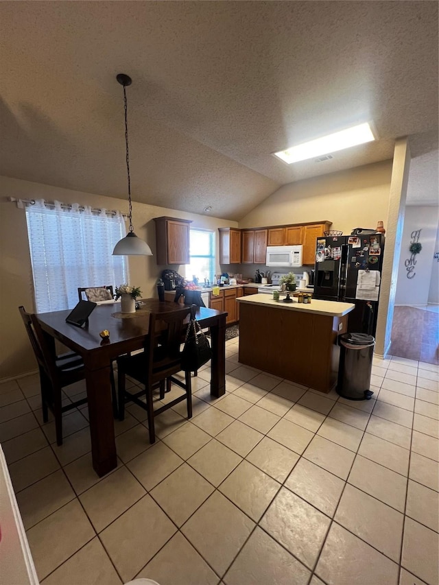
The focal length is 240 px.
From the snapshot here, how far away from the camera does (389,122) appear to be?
279 centimetres

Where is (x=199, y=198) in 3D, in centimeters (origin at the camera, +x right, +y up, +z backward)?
(-38, 182, -458)

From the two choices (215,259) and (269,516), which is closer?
(269,516)

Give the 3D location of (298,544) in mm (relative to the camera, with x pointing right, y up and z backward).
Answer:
(419, -1332, -1249)

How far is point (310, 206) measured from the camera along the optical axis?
4809 millimetres

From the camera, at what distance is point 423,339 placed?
4.26m

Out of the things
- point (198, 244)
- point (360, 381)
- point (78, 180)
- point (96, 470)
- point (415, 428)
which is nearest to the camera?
point (96, 470)

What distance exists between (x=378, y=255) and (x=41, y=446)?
444cm

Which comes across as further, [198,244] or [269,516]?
[198,244]

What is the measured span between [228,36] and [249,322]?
2706 millimetres

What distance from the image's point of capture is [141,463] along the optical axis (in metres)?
1.73

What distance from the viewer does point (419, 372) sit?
9.93ft

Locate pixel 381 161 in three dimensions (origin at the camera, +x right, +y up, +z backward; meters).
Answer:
(2.68, 2.18, -3.92)

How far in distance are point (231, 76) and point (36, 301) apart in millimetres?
3364

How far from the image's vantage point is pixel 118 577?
3.66 feet

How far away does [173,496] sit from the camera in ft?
4.88

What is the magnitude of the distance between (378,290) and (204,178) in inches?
130

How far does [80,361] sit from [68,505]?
1068mm

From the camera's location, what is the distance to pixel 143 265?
4227 mm

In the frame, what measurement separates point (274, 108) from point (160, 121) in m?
1.29

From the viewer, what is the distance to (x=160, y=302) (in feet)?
10.3

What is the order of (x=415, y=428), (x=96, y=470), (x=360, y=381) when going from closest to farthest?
(x=96, y=470) < (x=415, y=428) < (x=360, y=381)

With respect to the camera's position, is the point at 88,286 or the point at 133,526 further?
the point at 88,286
